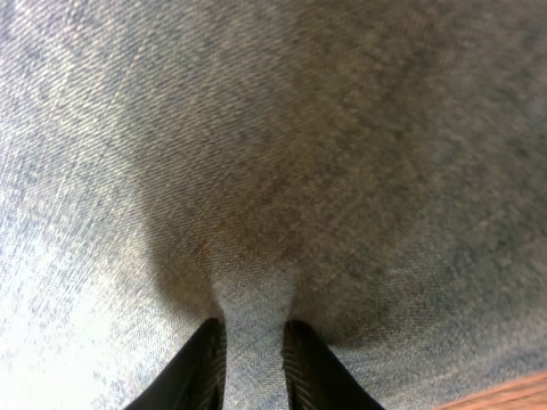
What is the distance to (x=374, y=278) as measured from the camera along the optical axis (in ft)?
0.265

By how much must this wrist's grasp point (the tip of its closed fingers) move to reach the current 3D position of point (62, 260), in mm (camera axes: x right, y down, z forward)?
(-51, -20, 1)

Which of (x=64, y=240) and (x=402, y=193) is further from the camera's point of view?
(x=64, y=240)

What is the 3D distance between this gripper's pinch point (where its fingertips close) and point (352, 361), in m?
0.026

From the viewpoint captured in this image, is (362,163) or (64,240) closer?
(362,163)

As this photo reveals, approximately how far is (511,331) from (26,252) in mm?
121

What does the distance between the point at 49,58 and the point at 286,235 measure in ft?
0.188

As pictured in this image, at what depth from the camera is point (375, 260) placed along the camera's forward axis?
0.256 ft

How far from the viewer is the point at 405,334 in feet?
0.289

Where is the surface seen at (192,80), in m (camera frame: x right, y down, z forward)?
(-0.014, -0.022, 0.064)

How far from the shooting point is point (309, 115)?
0.064 m

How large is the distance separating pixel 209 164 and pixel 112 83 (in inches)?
0.92

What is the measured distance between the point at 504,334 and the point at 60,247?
108 mm

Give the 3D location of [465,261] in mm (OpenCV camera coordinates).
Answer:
(38, 11, 75)

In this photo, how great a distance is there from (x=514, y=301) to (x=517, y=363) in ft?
0.067

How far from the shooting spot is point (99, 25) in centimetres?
6.2

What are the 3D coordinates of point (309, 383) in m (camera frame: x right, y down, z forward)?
(0.006, 0.033, 0.068)

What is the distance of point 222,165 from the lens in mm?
72

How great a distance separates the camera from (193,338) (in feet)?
0.257

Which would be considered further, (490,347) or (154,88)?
(490,347)

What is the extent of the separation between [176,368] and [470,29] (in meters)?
0.072

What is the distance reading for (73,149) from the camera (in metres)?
0.076

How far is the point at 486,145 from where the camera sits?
2.47 inches

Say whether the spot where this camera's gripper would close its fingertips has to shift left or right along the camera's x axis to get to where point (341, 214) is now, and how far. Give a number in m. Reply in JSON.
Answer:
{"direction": "right", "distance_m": 0.018}
